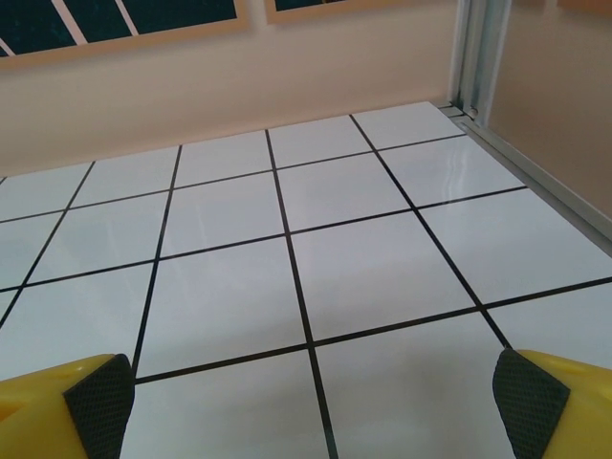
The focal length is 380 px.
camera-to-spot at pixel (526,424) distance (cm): 8
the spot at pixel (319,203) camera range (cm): 32
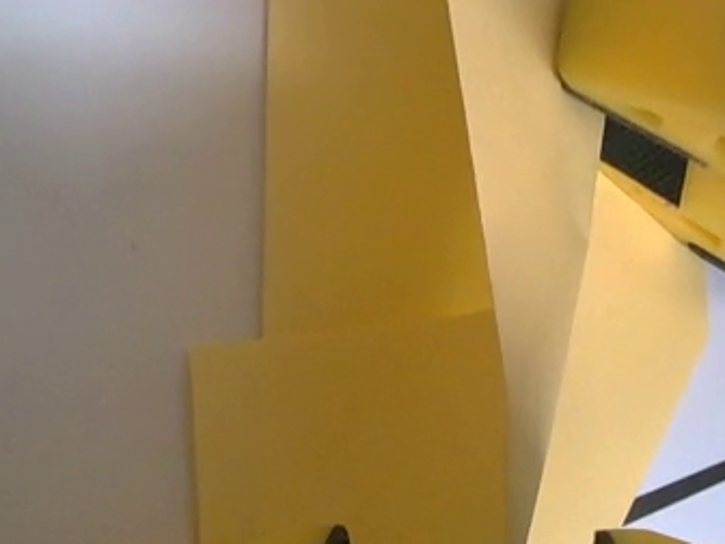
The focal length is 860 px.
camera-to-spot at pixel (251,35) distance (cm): 11
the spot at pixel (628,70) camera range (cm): 9
